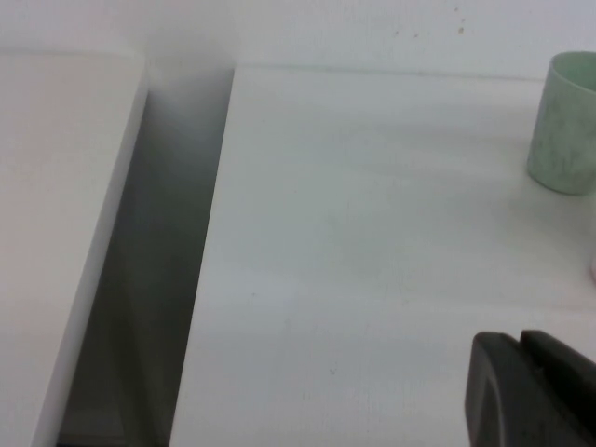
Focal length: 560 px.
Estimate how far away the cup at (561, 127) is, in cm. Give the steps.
Actual size ≈ 10.3 cm
Edge pixels: (561, 53), (561, 192)
Size in pixels = 192 - 53 = 139 px
Distance from the camera = focal length * actual size / size in pixels = 560 * 10.3 / 139 = 41.5 cm
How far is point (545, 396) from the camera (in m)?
0.085
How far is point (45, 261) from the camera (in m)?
0.344
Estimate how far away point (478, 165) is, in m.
0.458
